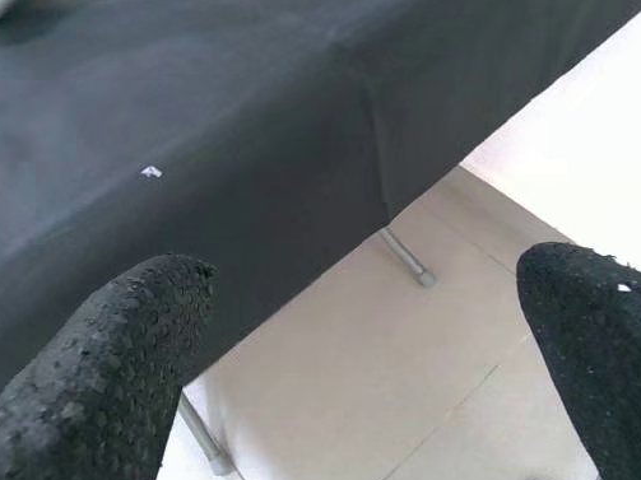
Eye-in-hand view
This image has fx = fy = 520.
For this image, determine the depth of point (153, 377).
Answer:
73 mm
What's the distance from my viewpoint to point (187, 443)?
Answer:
858 mm
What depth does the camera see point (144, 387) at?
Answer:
70 mm
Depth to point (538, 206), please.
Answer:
935 mm
